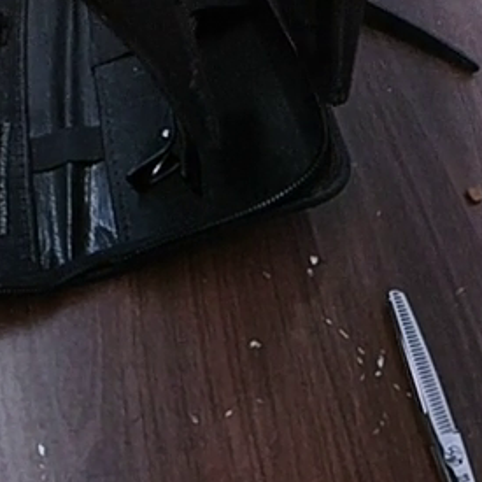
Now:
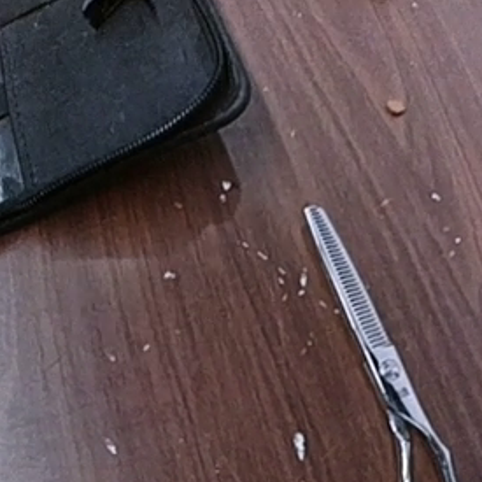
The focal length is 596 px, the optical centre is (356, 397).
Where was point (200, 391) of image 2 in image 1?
[277, 461]
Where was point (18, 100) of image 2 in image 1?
[114, 147]
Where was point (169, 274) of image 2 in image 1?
[254, 343]
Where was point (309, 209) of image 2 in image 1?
[392, 293]
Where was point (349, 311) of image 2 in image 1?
[422, 396]
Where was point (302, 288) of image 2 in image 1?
[379, 369]
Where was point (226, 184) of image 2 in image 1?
[314, 259]
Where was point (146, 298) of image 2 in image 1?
[231, 365]
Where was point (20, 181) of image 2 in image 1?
[113, 231]
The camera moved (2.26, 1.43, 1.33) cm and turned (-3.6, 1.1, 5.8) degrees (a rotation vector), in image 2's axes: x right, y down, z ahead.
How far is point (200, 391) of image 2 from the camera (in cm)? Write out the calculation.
In image 1: (277, 461)
Lens distortion: small
Corrected for the turn = (277, 461) rotated by (3.6, -1.1, -5.8) degrees = (271, 432)
Shift in x = 271 − 200 = 71 px
Pixels from centre = 271 − 356 = -85 px
Depth = (focal length × move right − pixels from centre × move ahead) / shift = (596 × 2.26 − (-85) × 1.33) / 71 = (1346.96 − (-113.05)) / 71 = 1460.01 / 71 = 20.6 cm
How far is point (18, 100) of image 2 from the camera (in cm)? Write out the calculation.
In image 1: (114, 147)
Lens distortion: too large to triangulate
Depth ≈ 18.3 cm
